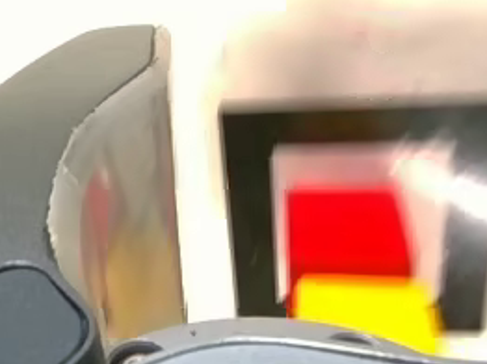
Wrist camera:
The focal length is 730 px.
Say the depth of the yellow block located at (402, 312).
9 inches
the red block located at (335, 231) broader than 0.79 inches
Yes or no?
yes
